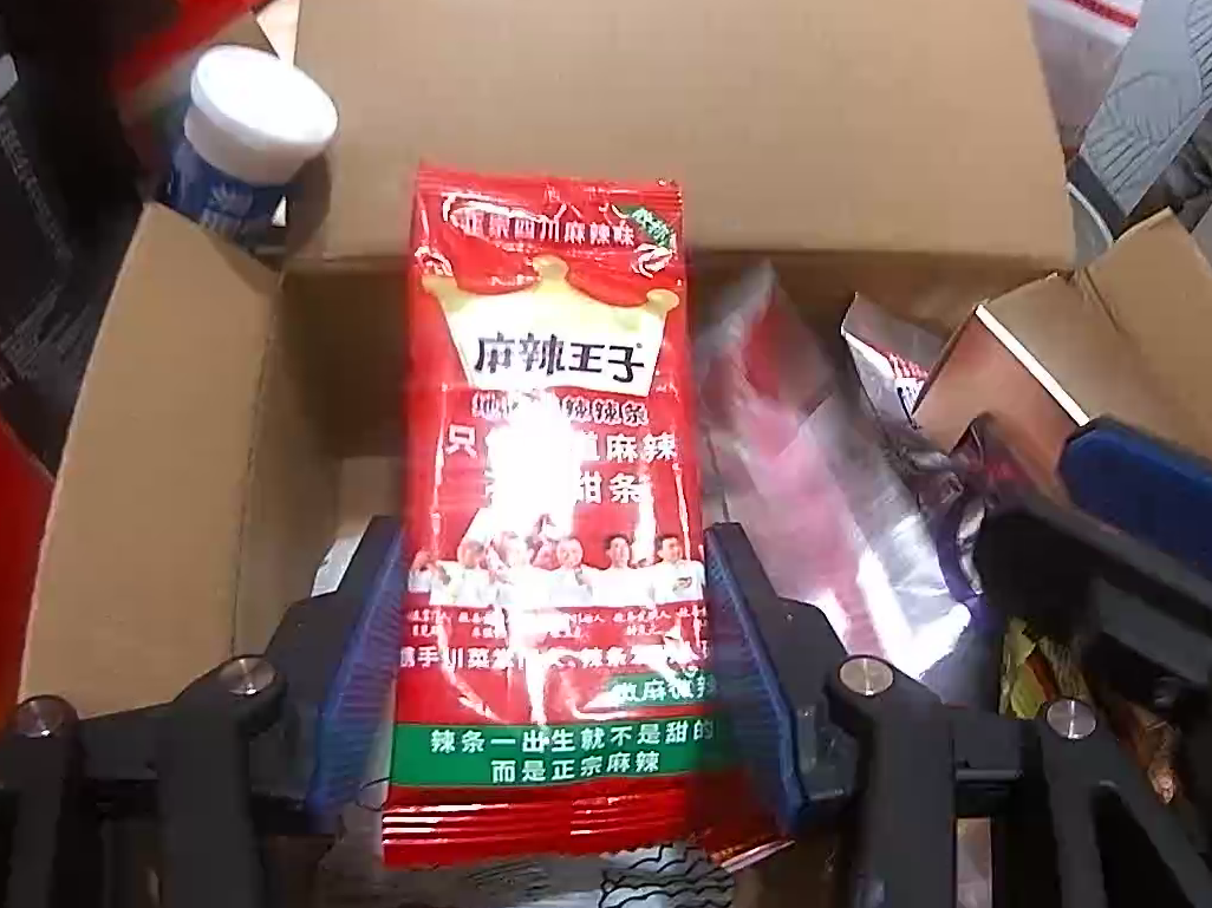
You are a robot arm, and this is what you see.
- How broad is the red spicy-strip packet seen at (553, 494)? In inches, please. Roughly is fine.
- I'd put it at 2 in.
